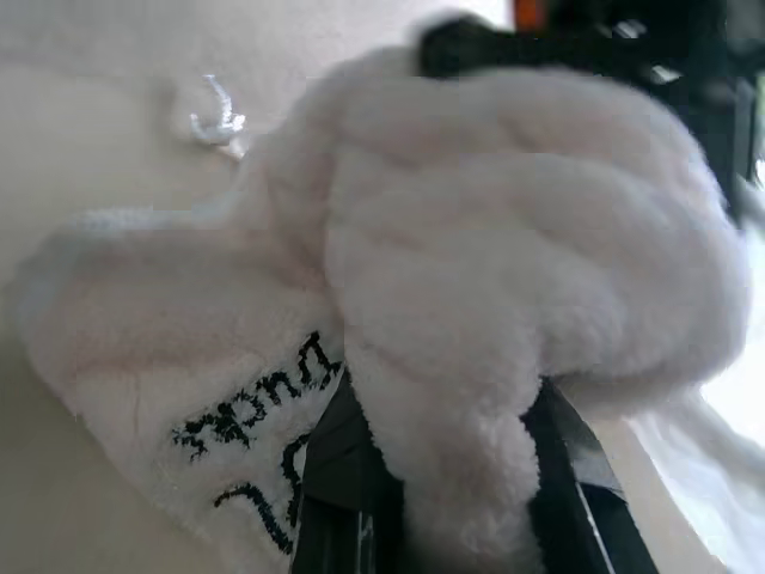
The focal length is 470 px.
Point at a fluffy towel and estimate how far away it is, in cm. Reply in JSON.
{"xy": [469, 238], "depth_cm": 6.1}
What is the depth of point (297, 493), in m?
0.092
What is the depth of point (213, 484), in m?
0.093
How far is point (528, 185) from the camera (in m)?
0.061
